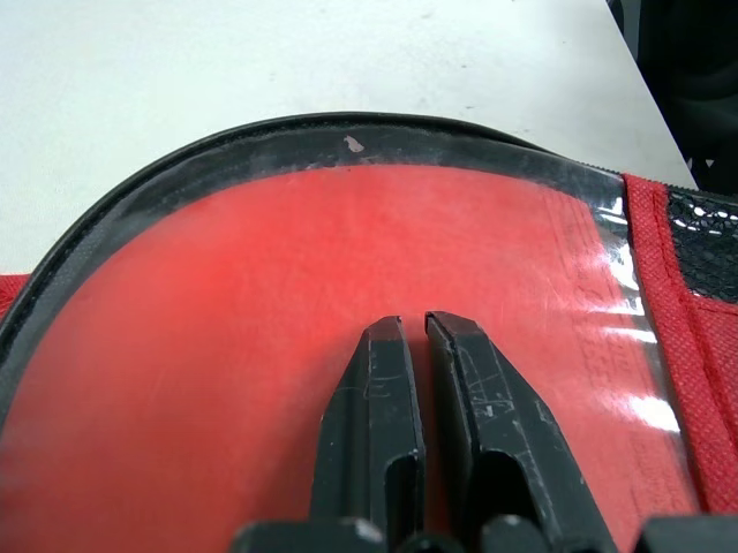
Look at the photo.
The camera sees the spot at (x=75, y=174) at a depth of 6.1 inches.
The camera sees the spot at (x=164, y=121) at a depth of 7.0 inches.
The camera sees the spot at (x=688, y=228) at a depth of 5.0 inches.
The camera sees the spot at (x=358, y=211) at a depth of 5.2 inches.
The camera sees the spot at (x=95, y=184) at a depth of 6.0 inches.
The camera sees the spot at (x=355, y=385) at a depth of 2.9 inches.
